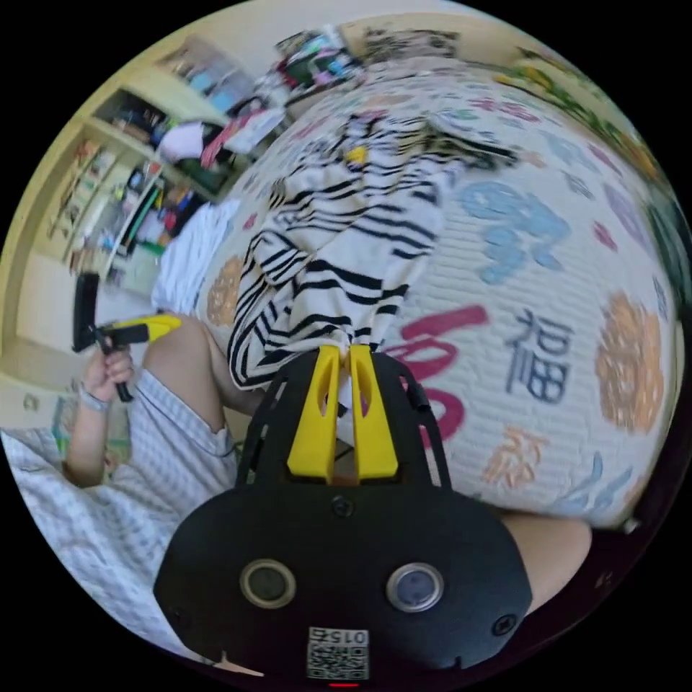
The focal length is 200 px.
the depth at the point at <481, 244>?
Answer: Its depth is about 0.199 m.
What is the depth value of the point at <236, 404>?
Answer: Roughly 0.428 m.
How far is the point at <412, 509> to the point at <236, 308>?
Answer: 0.434 m
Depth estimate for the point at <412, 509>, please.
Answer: Its depth is about 0.043 m.
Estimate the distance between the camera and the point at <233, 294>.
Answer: 0.397 m from the camera.
